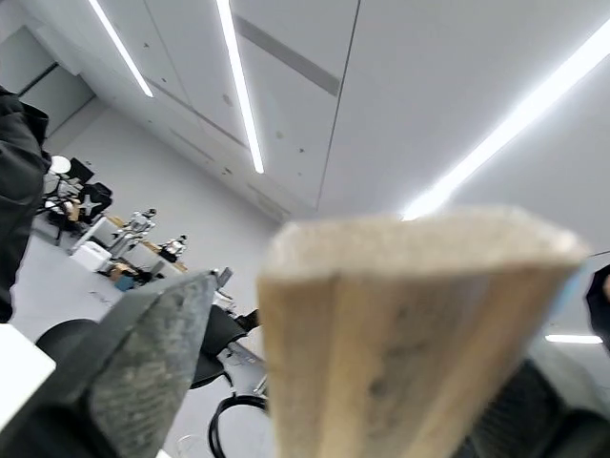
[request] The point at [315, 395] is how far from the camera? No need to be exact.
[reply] 6 centimeters
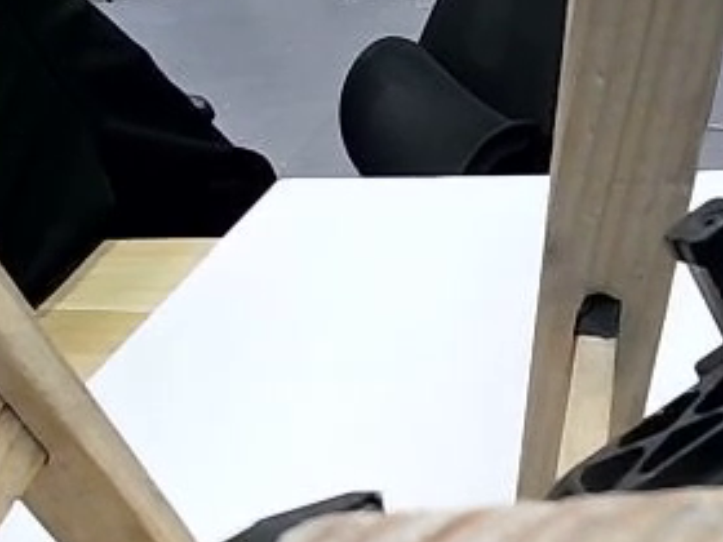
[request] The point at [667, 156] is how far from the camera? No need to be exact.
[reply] 15 centimeters
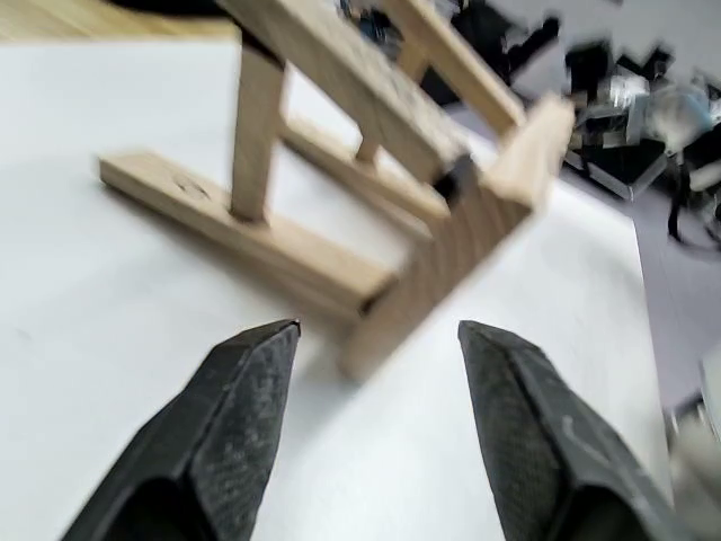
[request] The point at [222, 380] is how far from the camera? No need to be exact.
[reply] 6 centimeters
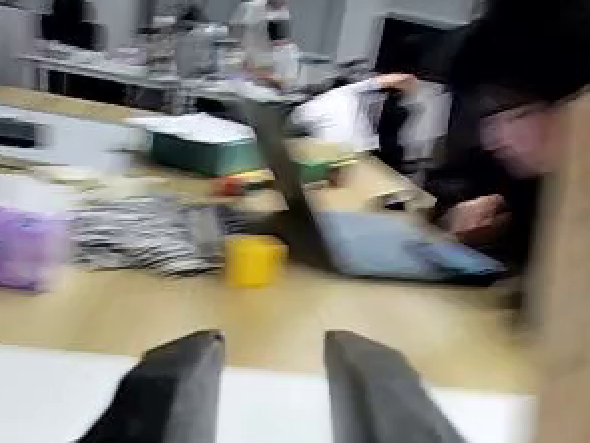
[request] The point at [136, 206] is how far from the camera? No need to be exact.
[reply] 74 centimeters
